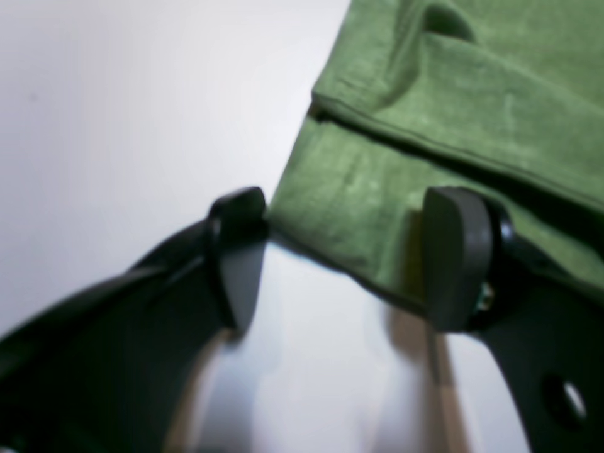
- Which object lies further away from the lens, point <425, 417> or point <120, 20>?
= point <120, 20>
